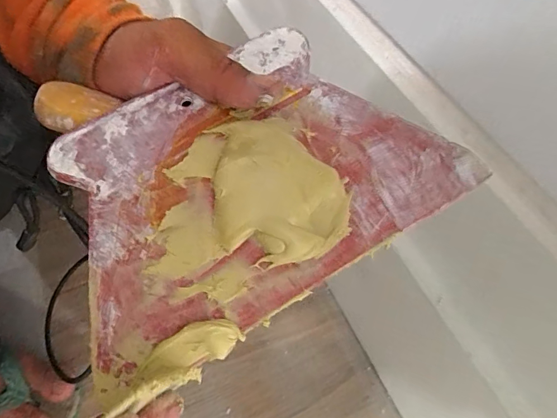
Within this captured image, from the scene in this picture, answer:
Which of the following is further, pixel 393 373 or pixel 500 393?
pixel 393 373

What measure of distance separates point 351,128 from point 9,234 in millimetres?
499

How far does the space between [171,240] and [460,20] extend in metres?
0.18

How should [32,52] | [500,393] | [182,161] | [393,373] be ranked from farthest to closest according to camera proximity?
1. [393,373]
2. [500,393]
3. [32,52]
4. [182,161]

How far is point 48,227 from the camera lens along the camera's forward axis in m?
0.52

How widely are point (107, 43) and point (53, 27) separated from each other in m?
0.04

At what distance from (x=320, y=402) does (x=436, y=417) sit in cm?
11.0

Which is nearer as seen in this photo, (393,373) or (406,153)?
(406,153)

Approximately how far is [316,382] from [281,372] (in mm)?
36

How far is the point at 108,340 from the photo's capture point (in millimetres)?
154

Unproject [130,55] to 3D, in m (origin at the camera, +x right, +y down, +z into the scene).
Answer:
(-0.068, -0.070, 0.184)

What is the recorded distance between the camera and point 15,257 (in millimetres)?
492

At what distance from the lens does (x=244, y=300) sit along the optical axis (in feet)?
0.52

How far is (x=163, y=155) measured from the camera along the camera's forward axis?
0.599ft

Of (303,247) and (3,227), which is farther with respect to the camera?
(3,227)

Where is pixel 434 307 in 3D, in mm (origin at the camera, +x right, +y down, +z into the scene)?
(104, 66, 302)

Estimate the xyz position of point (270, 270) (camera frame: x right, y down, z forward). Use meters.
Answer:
(-0.004, 0.023, 0.163)

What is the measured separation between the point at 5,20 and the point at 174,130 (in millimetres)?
131

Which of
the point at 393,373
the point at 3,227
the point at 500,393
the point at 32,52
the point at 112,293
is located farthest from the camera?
the point at 3,227

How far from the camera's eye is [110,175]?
178mm

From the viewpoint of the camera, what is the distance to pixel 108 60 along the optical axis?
0.19 metres

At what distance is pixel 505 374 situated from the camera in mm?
269

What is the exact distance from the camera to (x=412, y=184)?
18.0 centimetres
